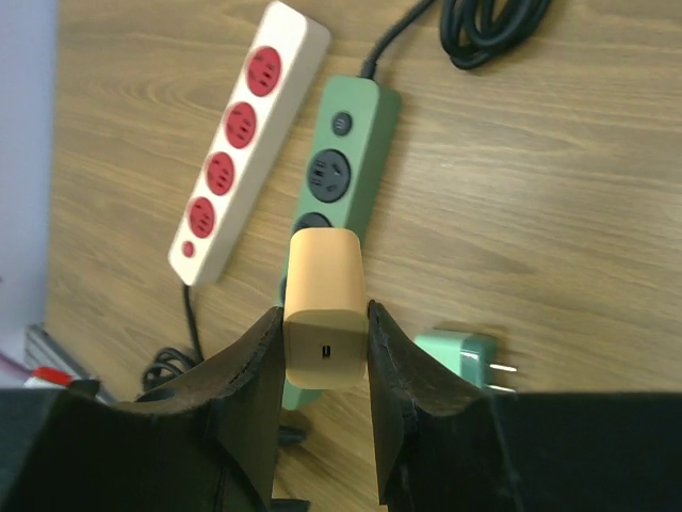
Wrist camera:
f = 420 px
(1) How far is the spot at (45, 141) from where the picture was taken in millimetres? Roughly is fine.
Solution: 643 millimeters.
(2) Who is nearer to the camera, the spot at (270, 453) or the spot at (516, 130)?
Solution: The spot at (270, 453).
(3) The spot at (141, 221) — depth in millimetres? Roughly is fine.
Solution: 482 millimeters.
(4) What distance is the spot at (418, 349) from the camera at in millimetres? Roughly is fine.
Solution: 101 millimeters.
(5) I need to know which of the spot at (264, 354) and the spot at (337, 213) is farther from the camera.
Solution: The spot at (337, 213).
